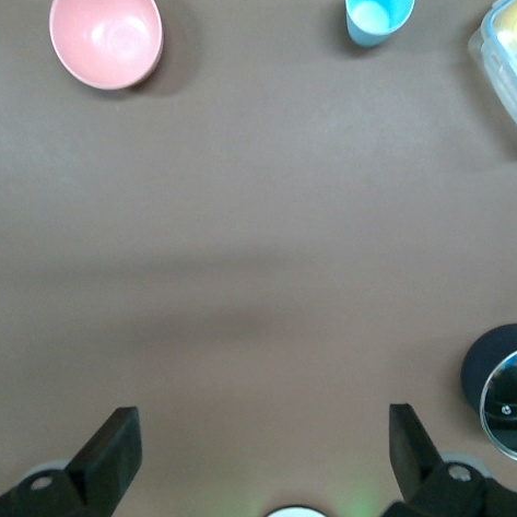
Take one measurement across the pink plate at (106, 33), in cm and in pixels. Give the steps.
Real size: about 13.2 cm
Edges: (53, 40), (162, 40)
Size in the image = 162 - 53 = 109 px
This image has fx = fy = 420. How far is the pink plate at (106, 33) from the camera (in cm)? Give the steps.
Depth = focal length * real size / size in the image = 420 * 13.2 / 109 = 50.9 cm
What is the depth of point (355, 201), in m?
0.582
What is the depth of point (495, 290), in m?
0.602
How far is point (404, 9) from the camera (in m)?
0.487
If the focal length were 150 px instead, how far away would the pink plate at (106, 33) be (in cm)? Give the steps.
Depth = focal length * real size / size in the image = 150 * 13.2 / 109 = 18.2 cm
